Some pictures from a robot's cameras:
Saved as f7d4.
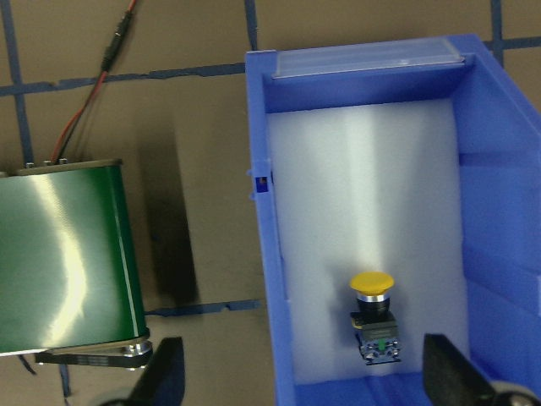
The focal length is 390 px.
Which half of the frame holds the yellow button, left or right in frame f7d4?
right
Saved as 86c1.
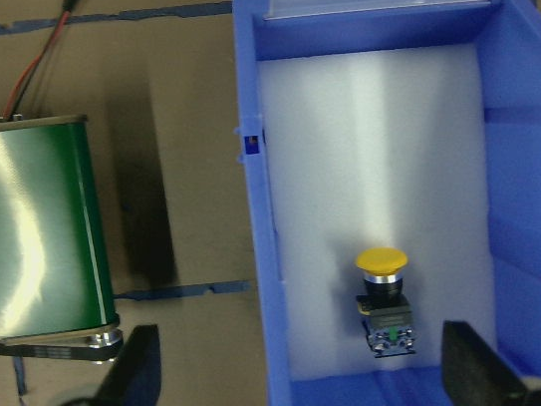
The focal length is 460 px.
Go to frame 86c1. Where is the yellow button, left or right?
right
